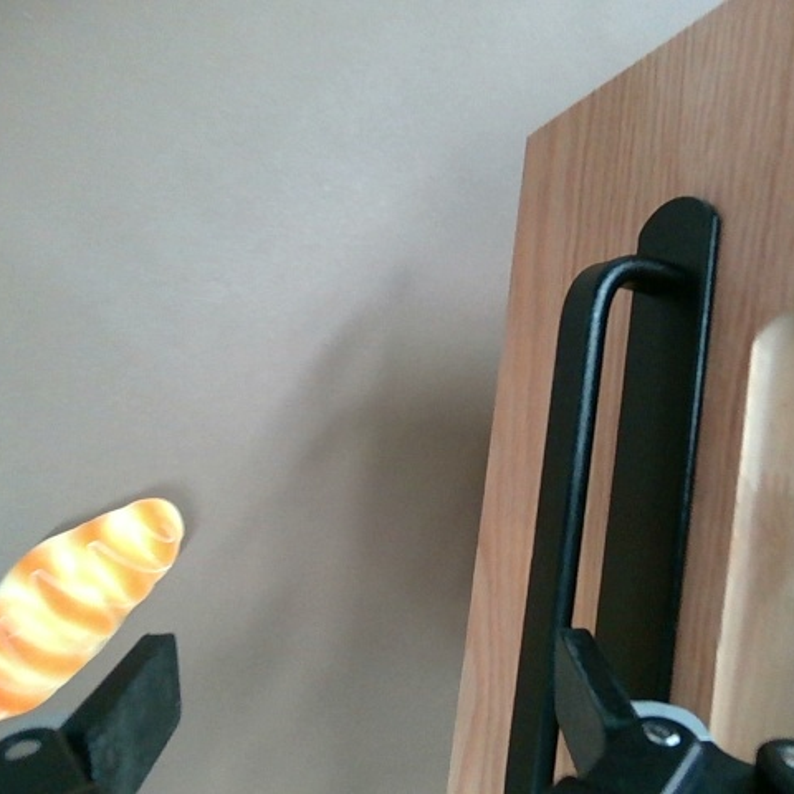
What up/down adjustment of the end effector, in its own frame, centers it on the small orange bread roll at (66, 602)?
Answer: 8.4 cm down
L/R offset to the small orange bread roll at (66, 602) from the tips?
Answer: 17.3 cm to the left
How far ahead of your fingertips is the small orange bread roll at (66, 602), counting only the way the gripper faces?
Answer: 17.2 cm
